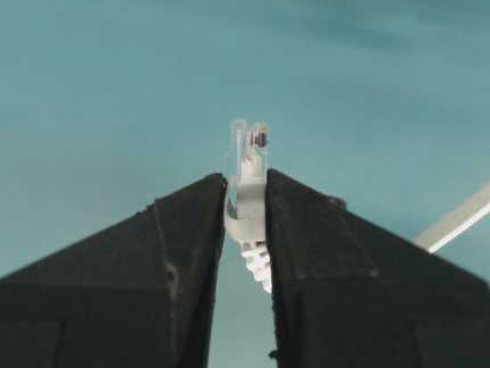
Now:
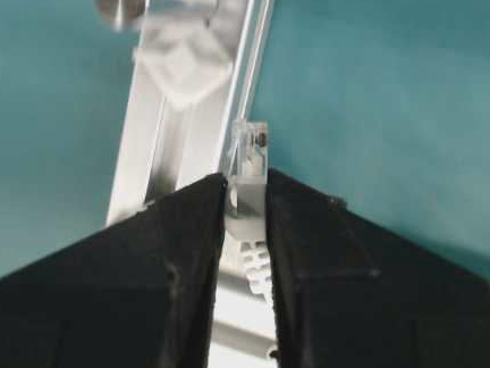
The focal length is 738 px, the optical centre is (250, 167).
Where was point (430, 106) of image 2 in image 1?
out of view
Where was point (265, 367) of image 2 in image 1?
out of view
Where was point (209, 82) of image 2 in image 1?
out of view
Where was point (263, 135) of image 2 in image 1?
moved
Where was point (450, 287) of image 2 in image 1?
on the gripper
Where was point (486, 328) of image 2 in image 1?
on the gripper
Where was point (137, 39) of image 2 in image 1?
out of view
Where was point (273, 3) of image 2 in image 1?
out of view
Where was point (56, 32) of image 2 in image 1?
out of view
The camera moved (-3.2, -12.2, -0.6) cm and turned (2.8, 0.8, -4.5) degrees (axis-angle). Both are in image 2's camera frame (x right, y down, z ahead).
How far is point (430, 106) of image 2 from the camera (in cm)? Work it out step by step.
Match in image 1: out of view, so can't triangulate
Depth by eye ~ 21.5 cm
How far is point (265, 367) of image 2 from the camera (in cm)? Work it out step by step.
Match in image 1: out of view, so can't triangulate
Depth by eye ~ 21.3 cm
